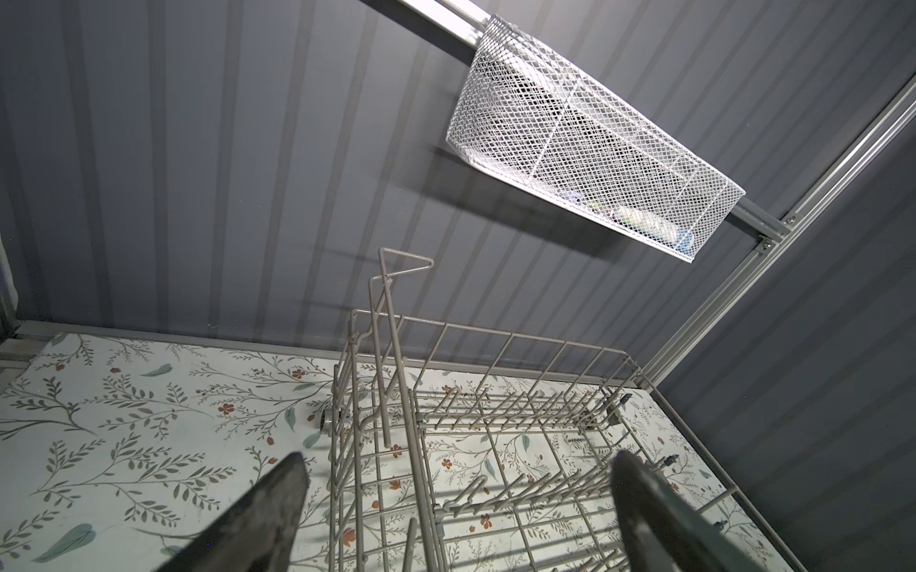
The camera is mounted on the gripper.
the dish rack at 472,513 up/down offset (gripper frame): down by 33.8 centimetres
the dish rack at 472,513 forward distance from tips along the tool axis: 17.8 centimetres
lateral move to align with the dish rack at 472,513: right by 1.9 centimetres
